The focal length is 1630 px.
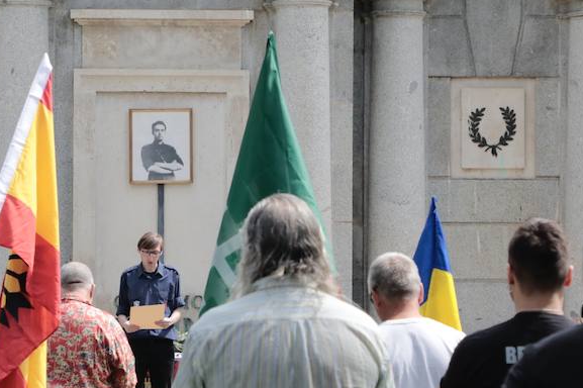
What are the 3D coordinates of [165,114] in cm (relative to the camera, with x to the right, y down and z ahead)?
(-111, -70, 1432)

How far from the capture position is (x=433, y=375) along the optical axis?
6.30 meters

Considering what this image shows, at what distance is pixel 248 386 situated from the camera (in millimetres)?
4614

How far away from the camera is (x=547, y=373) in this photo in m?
3.82

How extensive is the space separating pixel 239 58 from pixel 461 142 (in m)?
2.24

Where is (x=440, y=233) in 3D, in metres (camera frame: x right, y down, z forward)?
(0.83, 0.22, 9.19)

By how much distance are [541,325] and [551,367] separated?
143 cm

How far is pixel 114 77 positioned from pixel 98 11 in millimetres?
591

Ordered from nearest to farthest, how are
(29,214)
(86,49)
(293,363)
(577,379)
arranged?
(577,379)
(293,363)
(29,214)
(86,49)

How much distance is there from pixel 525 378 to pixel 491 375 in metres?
1.47

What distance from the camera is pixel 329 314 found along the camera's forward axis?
470cm

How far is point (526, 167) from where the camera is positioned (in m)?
15.0

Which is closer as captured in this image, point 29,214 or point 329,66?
point 29,214

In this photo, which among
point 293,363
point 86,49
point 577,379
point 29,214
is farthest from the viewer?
point 86,49

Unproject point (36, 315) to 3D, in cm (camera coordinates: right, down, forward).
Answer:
(-128, 61, 811)

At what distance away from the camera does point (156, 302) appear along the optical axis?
480 inches

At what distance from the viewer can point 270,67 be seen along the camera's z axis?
6.96m

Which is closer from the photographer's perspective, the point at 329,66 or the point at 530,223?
the point at 530,223

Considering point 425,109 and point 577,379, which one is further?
point 425,109

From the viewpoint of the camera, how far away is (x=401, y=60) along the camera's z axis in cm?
1472

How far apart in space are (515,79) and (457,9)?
839 millimetres

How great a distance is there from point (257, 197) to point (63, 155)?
7.86 m

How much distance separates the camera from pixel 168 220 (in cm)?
1427
